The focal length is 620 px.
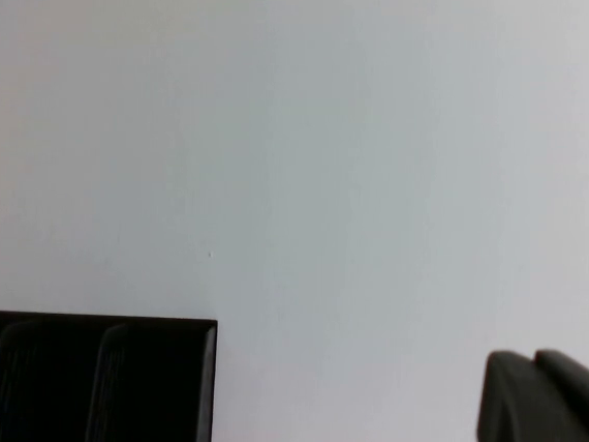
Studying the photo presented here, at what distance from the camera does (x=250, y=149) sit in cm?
59.3

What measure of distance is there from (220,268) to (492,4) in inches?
13.88

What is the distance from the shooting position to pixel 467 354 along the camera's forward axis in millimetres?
580

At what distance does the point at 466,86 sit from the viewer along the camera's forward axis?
0.590 meters

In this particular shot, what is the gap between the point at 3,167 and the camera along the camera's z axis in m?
0.589

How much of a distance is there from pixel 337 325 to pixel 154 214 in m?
0.200

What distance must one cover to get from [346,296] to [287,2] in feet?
0.923

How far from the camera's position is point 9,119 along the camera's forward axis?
591 millimetres

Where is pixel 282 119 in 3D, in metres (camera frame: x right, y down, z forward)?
(-0.011, -0.096, 0.592)

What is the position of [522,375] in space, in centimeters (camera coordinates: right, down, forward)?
(3.7, 2.5, 10.3)

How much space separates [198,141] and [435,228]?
23.6 cm

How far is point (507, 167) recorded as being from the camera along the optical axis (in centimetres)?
58.8

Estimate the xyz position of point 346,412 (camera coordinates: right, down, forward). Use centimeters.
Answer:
(4.8, 17.6, 57.7)

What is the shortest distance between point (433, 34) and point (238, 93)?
190 millimetres

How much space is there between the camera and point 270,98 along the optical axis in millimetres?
593

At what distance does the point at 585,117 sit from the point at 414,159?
160mm

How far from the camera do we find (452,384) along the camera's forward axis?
1.899 ft

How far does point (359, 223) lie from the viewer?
58.6cm
